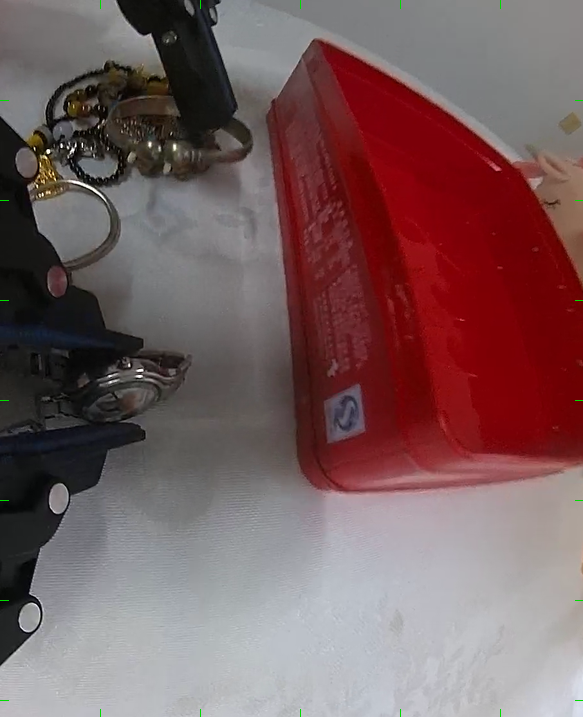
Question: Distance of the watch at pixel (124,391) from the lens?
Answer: about 0.10 m

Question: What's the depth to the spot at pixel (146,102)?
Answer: about 0.15 m

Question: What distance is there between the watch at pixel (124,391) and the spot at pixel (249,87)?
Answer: about 0.25 m

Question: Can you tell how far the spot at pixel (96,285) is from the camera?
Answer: about 0.13 m

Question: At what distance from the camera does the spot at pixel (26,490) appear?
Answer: about 0.06 m

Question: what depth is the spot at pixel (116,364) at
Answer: about 0.10 m

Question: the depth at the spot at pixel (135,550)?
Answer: about 0.10 m

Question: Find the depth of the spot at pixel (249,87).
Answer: about 0.24 m

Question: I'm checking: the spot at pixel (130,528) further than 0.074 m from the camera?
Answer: yes

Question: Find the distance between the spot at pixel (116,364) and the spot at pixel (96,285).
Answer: about 0.05 m

